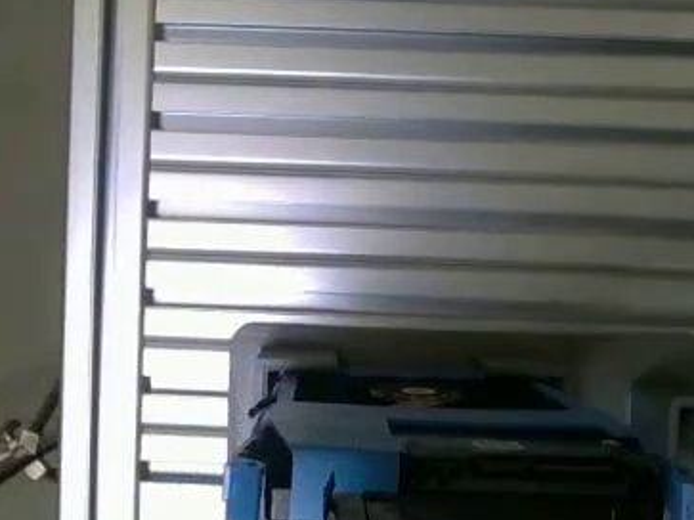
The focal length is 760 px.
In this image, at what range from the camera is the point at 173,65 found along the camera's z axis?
1.126 ft

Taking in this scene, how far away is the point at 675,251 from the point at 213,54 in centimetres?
22.6

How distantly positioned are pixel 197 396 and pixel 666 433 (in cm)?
19.7

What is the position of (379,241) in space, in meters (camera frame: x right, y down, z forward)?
(0.014, -0.008, 0.343)

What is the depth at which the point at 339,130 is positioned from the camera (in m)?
0.344

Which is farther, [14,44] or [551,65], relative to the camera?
[14,44]

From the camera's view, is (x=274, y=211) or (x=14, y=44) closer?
(x=274, y=211)

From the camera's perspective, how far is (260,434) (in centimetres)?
20.4

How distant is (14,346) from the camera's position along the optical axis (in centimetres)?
106.4

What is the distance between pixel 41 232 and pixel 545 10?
0.901 meters

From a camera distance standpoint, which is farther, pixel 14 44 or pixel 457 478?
pixel 14 44

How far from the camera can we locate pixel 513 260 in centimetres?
34.5

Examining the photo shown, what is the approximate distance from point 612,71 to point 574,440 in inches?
7.95

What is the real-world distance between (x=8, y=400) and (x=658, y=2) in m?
1.000

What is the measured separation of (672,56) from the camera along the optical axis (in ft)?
1.151

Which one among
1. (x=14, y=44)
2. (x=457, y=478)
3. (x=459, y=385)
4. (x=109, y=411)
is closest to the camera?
(x=457, y=478)

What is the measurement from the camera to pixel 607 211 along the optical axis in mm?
348

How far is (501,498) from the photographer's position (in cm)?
18.6

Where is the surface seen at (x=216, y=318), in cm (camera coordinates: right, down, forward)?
(-5.9, 2.6, 34.0)

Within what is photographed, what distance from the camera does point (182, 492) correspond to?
1.106 ft

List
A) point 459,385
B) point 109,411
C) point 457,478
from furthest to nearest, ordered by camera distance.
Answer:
point 109,411 → point 459,385 → point 457,478

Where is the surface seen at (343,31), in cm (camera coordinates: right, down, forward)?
(-0.2, -10.2, 34.6)

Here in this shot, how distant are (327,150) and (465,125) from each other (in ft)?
0.206
